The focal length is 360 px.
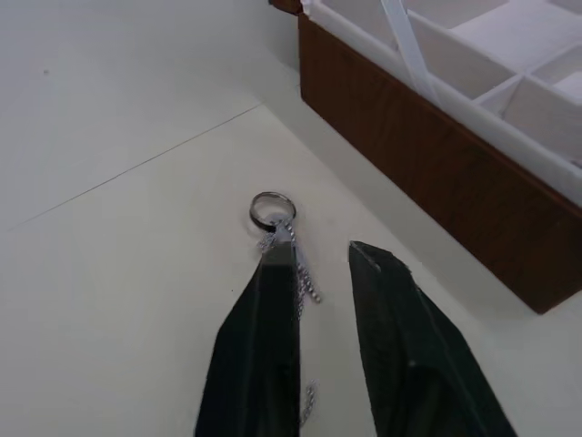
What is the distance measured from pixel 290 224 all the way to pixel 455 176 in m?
0.07

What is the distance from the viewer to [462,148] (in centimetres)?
12.6

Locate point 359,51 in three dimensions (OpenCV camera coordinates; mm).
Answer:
(28, -70, 149)

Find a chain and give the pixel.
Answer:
(277, 224)

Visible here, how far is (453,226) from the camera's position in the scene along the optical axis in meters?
0.15

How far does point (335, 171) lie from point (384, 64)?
0.06 meters

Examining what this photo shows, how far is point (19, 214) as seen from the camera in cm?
18.3

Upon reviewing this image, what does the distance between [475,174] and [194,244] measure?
4.69 inches

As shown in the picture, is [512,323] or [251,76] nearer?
[512,323]

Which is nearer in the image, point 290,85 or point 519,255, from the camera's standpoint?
point 519,255

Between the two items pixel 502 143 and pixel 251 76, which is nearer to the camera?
pixel 502 143

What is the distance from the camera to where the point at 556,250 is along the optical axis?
0.374ft

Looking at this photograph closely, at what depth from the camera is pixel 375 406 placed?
0.08 metres

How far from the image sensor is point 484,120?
0.12 m

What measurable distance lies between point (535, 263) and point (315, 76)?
0.417 feet

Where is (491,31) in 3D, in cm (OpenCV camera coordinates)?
(13.0, -12.2, 23.0)

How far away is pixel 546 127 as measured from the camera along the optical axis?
170 mm

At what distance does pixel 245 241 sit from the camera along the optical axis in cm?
16.3
